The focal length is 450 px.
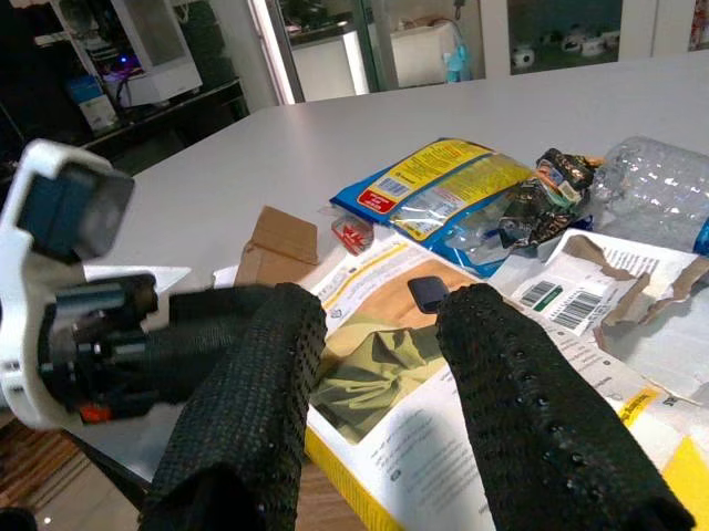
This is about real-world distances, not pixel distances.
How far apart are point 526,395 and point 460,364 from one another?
0.091 feet

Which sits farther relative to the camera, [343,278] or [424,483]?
[343,278]

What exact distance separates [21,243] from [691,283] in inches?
11.30

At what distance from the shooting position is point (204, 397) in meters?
0.065

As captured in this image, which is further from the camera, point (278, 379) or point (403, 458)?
point (403, 458)

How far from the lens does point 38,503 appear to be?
3.362ft

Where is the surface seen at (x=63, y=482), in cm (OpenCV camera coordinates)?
(-69.1, 52.6, 106.1)

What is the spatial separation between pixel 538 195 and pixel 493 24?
908mm

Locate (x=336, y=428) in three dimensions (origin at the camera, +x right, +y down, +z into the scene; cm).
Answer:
(-0.7, 6.3, 16.9)

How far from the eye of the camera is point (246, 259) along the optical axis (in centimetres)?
29.0

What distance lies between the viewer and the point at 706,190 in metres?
0.212

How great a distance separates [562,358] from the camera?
0.235 feet

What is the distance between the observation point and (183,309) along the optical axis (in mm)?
201

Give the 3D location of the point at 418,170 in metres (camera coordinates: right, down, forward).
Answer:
(0.049, -0.070, 0.343)

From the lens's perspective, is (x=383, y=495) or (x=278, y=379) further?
(x=383, y=495)

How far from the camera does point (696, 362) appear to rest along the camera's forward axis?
0.573 ft

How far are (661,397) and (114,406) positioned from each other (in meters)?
0.205

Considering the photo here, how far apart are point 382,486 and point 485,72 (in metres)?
1.106

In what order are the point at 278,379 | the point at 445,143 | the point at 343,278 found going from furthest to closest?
the point at 445,143 > the point at 343,278 > the point at 278,379

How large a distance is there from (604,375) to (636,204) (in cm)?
11.7

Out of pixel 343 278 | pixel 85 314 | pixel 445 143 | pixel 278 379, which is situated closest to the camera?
pixel 278 379

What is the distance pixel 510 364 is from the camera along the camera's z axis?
0.070m

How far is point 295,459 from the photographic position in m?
0.069
